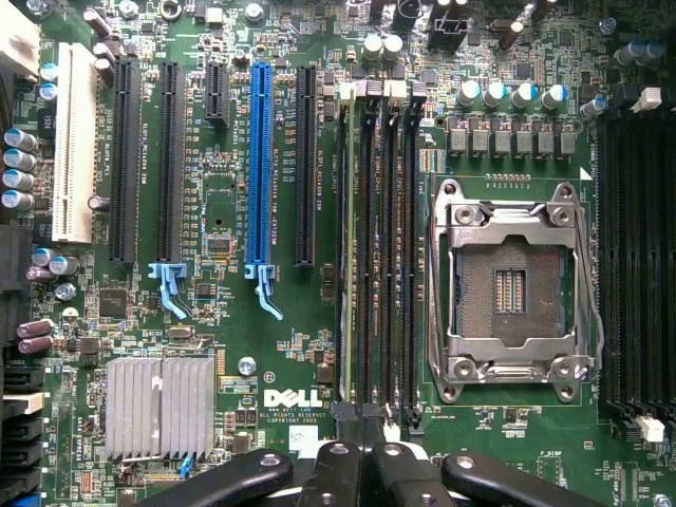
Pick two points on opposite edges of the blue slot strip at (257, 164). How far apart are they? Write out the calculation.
Real span ≈ 10.9 cm
Edge pixels: (253, 65), (264, 308)
Apparent span = √((264 - 253)² + (308 - 65)²) = 243 px
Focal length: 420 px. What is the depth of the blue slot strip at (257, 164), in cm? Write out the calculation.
Depth = focal length · real span / apparent span = 420 · 10.9 / 243 = 18.8 cm
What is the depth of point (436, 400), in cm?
19.3
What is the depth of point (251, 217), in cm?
18.8
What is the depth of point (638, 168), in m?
0.20
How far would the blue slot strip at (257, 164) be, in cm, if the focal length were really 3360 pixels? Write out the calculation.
Depth = focal length · real span / apparent span = 3360 · 10.9 / 243 = 150.7 cm
